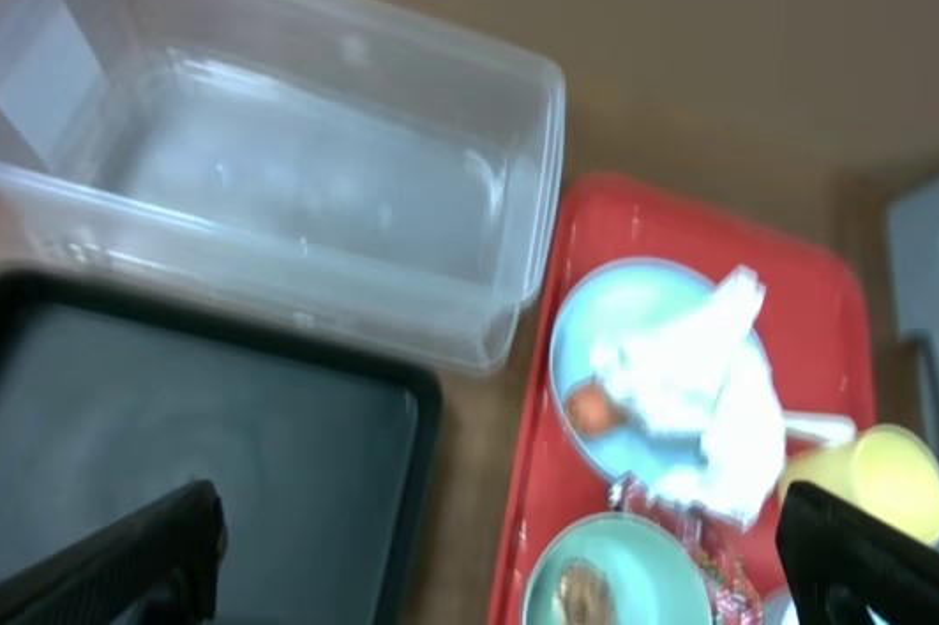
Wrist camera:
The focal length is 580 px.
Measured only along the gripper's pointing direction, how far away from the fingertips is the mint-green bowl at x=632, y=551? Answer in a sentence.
Along the gripper's pointing direction, the mint-green bowl at x=632, y=551 lies ahead of the fingertips by 0.184 m.

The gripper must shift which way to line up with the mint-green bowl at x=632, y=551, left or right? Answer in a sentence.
From the hand's current position, the mint-green bowl at x=632, y=551 is to the right.

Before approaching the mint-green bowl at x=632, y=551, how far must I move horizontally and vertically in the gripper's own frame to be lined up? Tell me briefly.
The gripper should go 0.080 m right and 0.223 m down.

